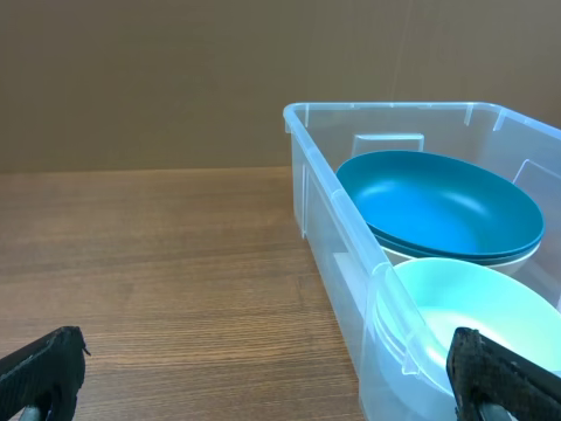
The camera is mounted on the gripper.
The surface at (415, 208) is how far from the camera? 44.7 cm
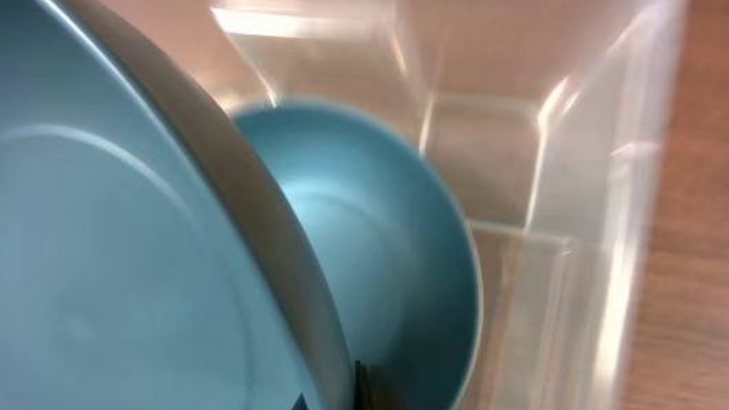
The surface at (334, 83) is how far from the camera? 30.3 cm
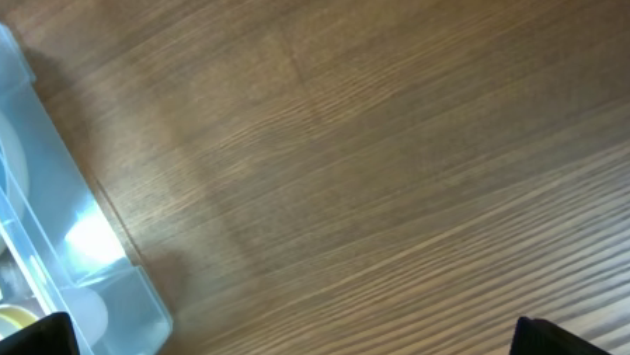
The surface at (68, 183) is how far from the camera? 39.8 cm
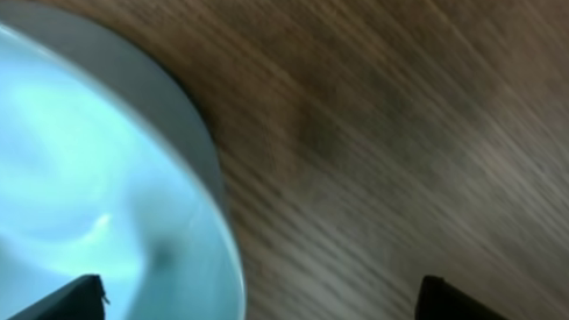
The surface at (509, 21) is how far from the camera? 9.6 cm
